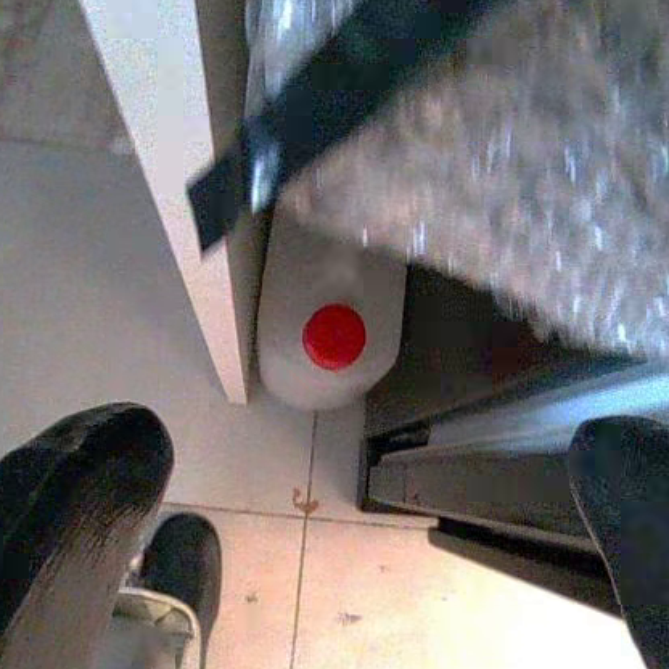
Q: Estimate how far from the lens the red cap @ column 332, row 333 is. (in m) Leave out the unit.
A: 0.471
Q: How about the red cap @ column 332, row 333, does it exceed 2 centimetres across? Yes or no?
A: Yes.
